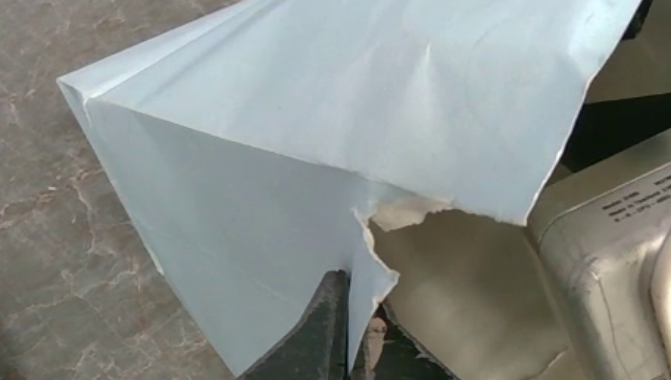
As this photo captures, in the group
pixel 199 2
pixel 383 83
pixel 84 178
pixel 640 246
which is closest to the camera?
pixel 640 246

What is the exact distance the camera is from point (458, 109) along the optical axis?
114 mm

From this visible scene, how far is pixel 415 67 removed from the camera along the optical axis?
122 mm

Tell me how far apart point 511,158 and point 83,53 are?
1.111ft

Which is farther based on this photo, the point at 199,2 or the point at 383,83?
the point at 199,2

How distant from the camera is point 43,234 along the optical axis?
0.34 metres

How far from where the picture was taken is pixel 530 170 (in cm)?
10.5

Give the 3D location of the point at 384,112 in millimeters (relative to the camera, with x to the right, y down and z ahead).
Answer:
(10, -15, 123)

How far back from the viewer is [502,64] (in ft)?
0.37

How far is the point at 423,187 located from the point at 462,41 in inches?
1.10

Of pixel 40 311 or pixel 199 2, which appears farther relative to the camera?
pixel 199 2

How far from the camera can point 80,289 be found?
1.100 ft

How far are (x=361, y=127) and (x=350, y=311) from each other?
36mm

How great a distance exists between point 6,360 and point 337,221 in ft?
0.84

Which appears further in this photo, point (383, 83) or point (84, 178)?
point (84, 178)

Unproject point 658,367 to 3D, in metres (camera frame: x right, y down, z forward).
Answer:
(0.052, 0.028, 0.099)

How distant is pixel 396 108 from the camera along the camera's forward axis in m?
0.12

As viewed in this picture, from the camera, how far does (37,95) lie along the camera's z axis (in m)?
0.37

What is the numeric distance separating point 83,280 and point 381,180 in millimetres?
262

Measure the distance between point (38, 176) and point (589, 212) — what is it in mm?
323

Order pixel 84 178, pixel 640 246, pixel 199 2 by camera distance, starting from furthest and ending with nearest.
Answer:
pixel 199 2 → pixel 84 178 → pixel 640 246

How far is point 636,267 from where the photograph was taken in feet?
0.31

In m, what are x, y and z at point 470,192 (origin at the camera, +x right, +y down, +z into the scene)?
(0.023, 0.000, 0.110)
